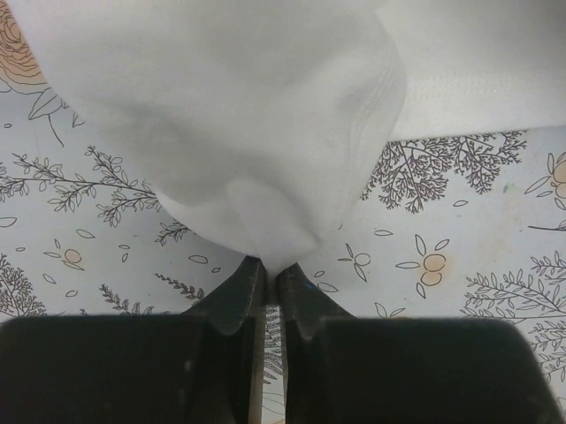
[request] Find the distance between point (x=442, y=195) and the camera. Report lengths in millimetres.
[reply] The camera is 140 mm from point (x=442, y=195).
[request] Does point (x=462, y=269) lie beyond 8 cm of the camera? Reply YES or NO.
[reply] YES
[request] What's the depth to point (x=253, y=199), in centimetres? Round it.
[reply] It's roughly 14 cm from the lens.
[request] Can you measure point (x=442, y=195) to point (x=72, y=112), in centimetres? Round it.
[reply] My estimate is 15 cm.
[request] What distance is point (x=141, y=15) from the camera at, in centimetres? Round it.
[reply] The depth is 12 cm.
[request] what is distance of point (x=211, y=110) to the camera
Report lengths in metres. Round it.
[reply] 0.13 m.
